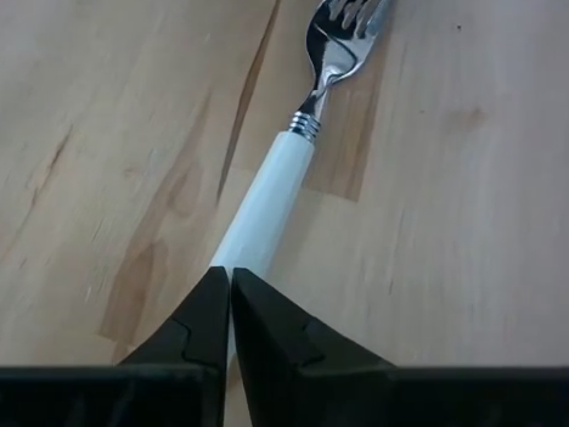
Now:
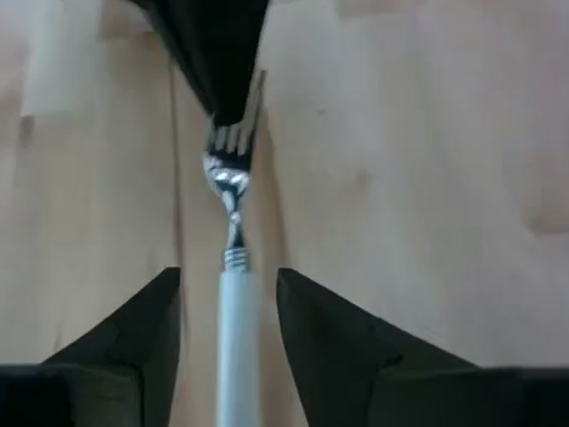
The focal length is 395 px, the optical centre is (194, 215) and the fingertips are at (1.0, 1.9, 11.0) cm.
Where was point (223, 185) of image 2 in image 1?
[321, 59]
